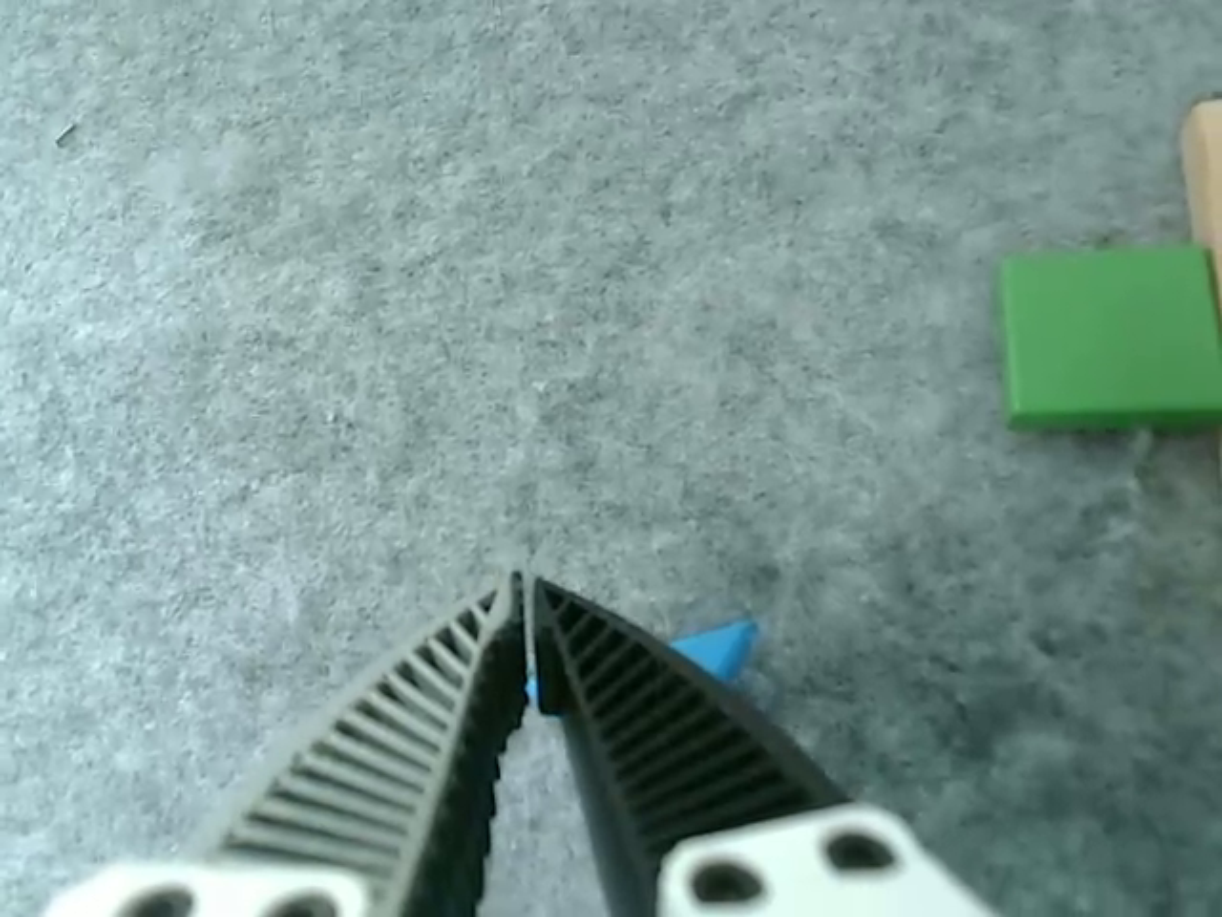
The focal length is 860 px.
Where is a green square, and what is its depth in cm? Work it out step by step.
Pixel: (1114, 337)
Opposite edges: (1107, 252), (1115, 427)
Span in pixels = √((1115 - 1107)² + (427 - 252)²) = 175 px
Actual span ≈ 3.5 cm
Depth = focal length × actual span / span in pixels = 860 × 3.5 / 175 = 17.2 cm
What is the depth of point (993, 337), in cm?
17.7
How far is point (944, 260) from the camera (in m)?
0.19
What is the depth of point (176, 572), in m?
0.21
